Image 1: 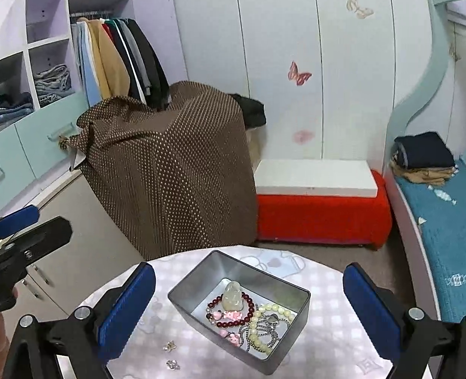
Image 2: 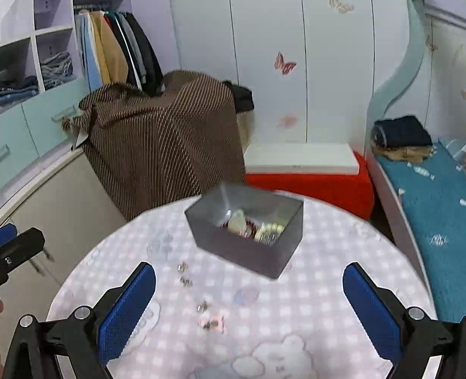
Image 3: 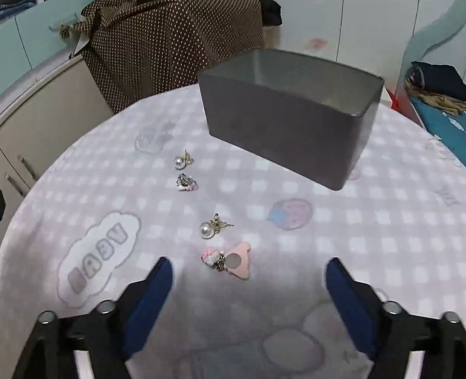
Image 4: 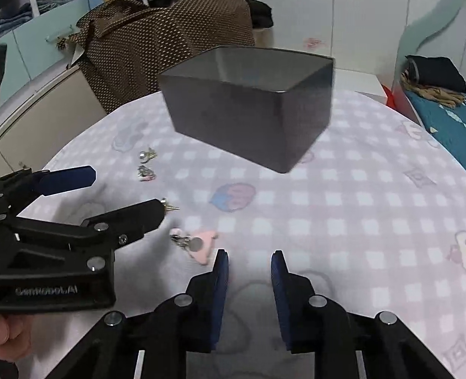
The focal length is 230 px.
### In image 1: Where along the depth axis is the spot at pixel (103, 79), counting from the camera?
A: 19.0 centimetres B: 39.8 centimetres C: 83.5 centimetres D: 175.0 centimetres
C

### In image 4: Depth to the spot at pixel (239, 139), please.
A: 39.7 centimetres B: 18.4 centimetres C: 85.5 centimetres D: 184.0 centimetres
B

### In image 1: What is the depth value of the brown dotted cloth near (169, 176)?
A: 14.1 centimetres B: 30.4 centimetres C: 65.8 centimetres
C

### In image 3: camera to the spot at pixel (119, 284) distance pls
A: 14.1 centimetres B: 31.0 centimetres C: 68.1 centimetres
A

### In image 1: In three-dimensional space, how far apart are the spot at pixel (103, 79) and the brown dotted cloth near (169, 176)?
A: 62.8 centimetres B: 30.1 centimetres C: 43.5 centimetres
A

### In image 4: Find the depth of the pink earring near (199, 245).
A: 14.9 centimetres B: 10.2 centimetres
A

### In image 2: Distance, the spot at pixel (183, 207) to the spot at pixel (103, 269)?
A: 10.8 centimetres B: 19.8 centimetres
B

